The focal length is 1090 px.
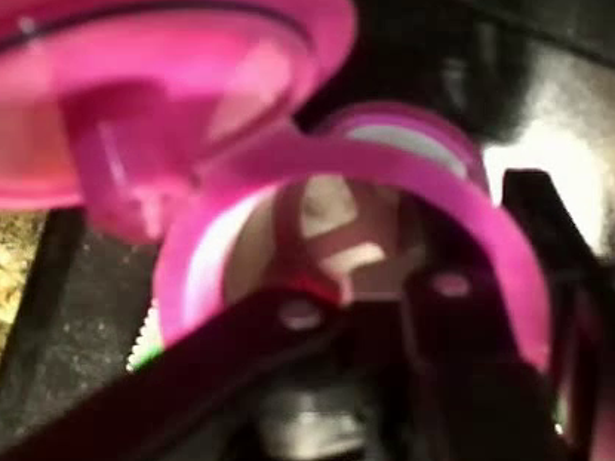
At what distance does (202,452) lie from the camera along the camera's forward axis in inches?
4.19

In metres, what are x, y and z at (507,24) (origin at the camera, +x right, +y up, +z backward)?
(0.031, 0.032, -0.169)

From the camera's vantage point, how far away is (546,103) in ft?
0.581

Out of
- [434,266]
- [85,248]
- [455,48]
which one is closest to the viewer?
[434,266]

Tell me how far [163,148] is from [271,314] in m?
0.040

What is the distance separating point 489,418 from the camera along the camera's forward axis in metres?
0.099

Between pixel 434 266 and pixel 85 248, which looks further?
pixel 85 248

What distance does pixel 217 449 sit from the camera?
0.110 metres

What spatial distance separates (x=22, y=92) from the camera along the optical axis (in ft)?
0.486

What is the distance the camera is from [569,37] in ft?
0.555

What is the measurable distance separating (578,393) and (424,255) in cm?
2.7

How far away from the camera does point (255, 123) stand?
15.5 cm

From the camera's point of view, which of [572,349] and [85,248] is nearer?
[572,349]

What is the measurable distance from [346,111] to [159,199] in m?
0.039

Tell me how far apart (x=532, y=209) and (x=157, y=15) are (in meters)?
0.065

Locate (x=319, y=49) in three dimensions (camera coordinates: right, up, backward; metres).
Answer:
(0.002, 0.026, -0.152)

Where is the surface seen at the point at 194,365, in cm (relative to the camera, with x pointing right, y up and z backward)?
(-1.2, -1.4, -11.3)

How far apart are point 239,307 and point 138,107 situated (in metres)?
0.041

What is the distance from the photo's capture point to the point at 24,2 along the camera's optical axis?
0.140 meters

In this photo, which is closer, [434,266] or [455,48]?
[434,266]

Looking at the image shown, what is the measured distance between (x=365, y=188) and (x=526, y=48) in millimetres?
38

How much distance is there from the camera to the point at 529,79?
0.174 metres

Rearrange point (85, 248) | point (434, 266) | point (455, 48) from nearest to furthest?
point (434, 266) < point (455, 48) < point (85, 248)
